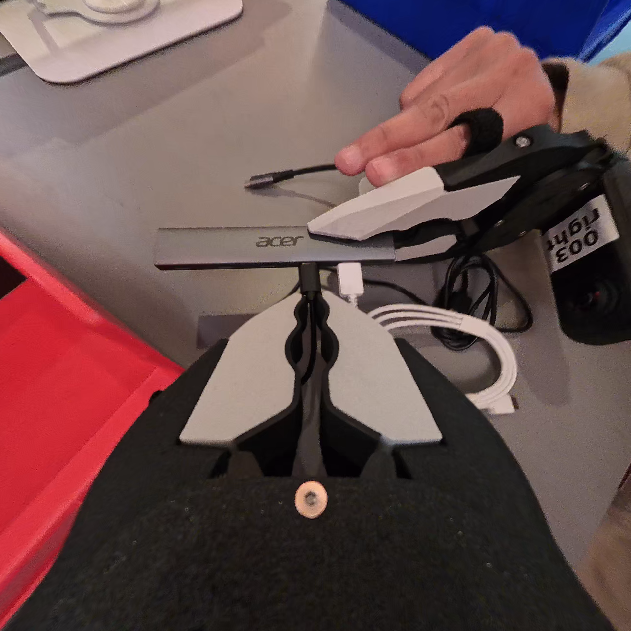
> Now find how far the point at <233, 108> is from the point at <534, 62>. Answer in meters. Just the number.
0.231
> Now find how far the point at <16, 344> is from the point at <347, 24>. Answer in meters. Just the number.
0.438
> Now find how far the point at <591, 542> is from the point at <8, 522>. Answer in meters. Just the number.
0.334
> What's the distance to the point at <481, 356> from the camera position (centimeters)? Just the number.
19.0
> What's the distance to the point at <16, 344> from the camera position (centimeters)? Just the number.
17.0
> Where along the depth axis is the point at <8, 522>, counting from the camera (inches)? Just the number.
5.6
